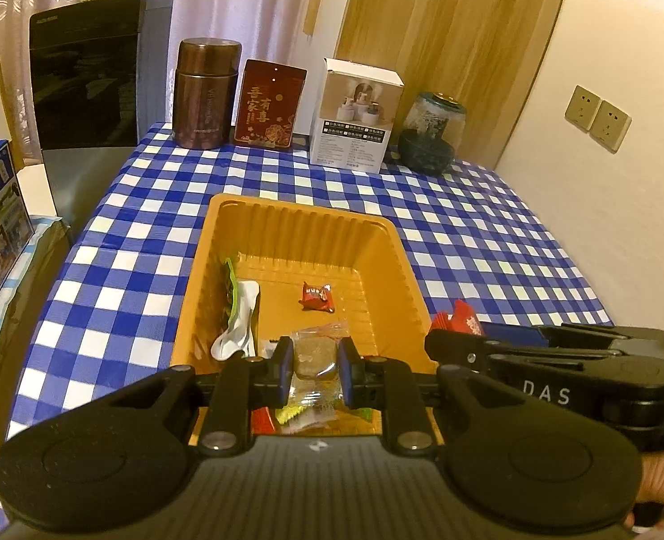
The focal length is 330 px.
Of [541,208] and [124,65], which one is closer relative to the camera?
[124,65]

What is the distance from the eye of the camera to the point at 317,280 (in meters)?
0.393

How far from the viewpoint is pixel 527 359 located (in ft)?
0.392

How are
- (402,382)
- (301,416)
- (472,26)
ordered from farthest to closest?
(472,26) > (301,416) > (402,382)

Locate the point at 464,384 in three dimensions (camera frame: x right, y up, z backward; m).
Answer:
(0.037, -0.032, -0.085)

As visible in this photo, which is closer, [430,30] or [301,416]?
[301,416]

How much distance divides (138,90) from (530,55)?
0.954 m

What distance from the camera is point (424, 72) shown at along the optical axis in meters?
0.619

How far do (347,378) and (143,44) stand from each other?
0.819 meters

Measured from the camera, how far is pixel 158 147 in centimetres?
52.1

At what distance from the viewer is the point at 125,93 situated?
579 mm

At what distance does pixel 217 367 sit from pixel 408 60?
673 millimetres

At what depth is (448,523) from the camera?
0.039 m

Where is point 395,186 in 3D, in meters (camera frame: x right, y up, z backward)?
(0.120, 0.155, -0.605)

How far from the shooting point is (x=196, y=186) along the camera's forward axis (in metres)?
0.464

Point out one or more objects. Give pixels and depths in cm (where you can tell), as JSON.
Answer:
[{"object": "white box", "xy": [356, 121], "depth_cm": 54.4}, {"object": "small red candy", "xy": [316, 296], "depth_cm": 34.9}, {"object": "dark glass jar", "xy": [432, 135]}, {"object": "orange tray", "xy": [291, 231], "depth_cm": 38.5}, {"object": "red box", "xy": [269, 107], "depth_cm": 53.5}, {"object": "brown canister", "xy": [206, 101], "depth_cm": 49.2}]

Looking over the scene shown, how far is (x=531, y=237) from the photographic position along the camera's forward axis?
0.612 metres

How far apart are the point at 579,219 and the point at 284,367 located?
739 millimetres
